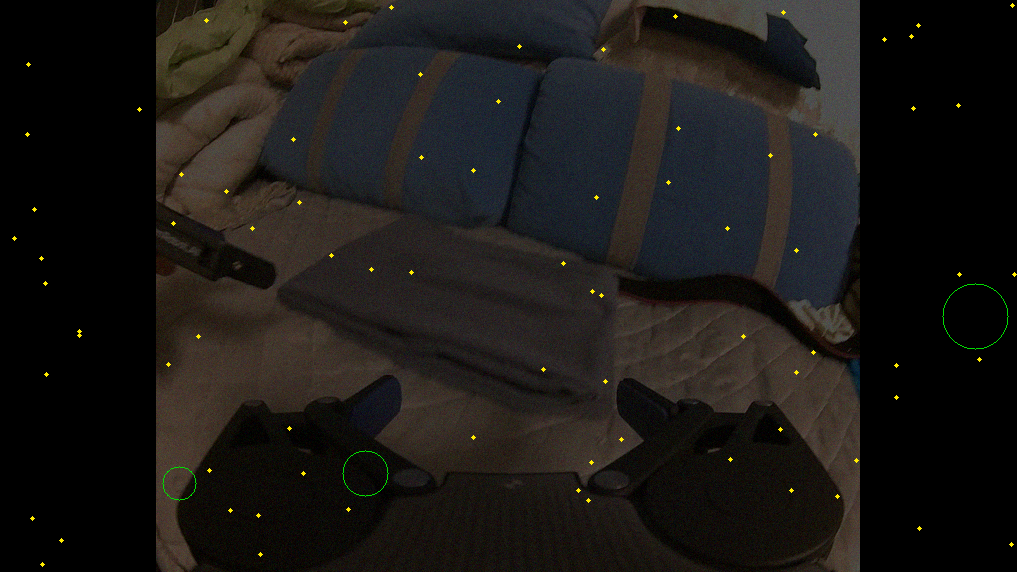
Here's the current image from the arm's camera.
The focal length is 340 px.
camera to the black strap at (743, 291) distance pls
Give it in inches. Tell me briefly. Estimated at 14.9 inches.
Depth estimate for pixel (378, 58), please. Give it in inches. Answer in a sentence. It's roughly 21.2 inches from the lens.
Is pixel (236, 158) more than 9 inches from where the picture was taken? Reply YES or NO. YES.
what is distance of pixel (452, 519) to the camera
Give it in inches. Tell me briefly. 1.8 inches, roughly.
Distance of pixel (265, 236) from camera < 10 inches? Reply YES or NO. NO.
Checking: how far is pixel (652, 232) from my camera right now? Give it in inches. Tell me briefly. 17.4 inches or so.
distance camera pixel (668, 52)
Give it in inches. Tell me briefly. 18.8 inches, roughly.
